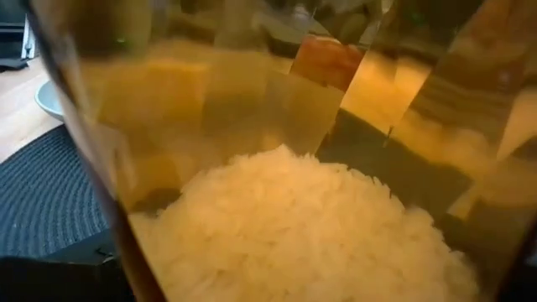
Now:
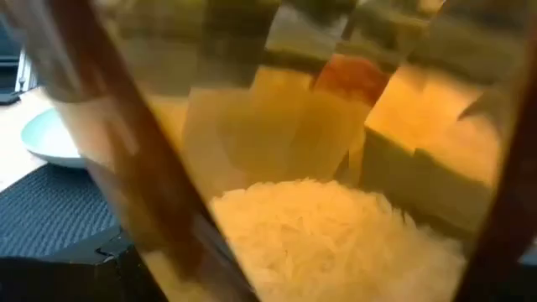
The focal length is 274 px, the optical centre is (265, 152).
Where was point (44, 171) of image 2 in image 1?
[60, 131]
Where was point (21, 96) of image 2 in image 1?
[28, 62]
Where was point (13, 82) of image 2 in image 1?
[20, 49]
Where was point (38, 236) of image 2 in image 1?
[61, 184]
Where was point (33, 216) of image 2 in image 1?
[55, 168]
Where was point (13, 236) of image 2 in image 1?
[40, 184]
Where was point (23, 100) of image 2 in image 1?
[30, 66]
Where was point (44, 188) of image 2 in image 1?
[62, 145]
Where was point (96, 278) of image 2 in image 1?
on the gripper
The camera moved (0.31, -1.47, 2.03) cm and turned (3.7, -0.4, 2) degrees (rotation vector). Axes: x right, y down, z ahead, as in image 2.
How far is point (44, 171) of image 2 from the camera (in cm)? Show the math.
Same point in image 1: (60, 131)
Lens distortion: small
With the camera's turn undone = (60, 131) rotated by (-3.7, 0.4, -2) degrees = (63, 156)
Parallax in x = 63 - 44 = 19 px
Pixels from centre = 63 - 265 = -202 px
Depth = (focal length * move right - pixels from centre * move ahead) / parallax = (274 * 0.31 - (-202) * 2.03) / 19 = (84.94 - (-410.06)) / 19 = 495 / 19 = 26.1 cm
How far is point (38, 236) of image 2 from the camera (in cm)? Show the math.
Same point in image 1: (61, 184)
Lens distortion: small
With the camera's turn undone = (61, 184) rotated by (-3.7, 0.4, -2) degrees = (63, 209)
Parallax in y = 209 - 236 = -27 px
Pixels from centre = 209 - 152 = 57 px
Depth = (focal length * move down - pixels from centre * move ahead) / parallax = (274 * (-1.47) - 57 * 2.03) / (-27) = (-402.78 - 115.71) / (-27) = -518.49 / (-27) = 19.2 cm
